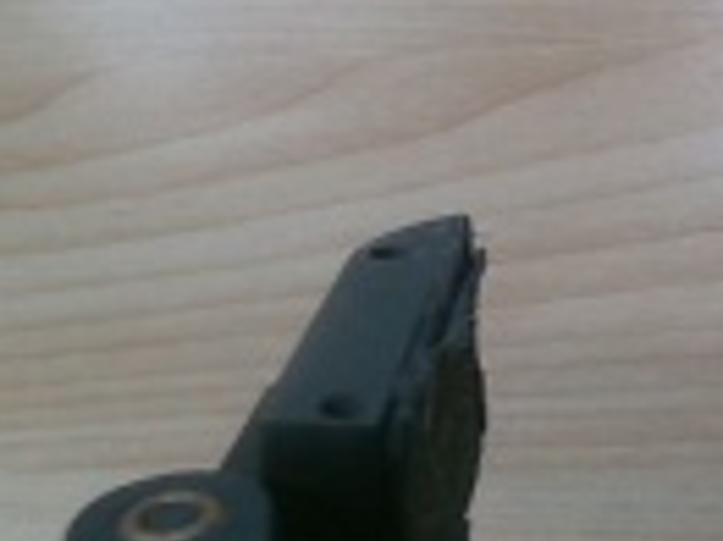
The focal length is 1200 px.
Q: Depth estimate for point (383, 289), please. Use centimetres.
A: Somewhere near 8.9 centimetres.
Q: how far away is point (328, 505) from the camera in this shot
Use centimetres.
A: About 7.4 centimetres.
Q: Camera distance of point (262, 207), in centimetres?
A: Maybe 19.3 centimetres.
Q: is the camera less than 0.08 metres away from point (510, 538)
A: No
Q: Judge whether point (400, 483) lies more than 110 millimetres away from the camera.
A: No
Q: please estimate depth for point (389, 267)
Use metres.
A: I'd say 0.093 metres.
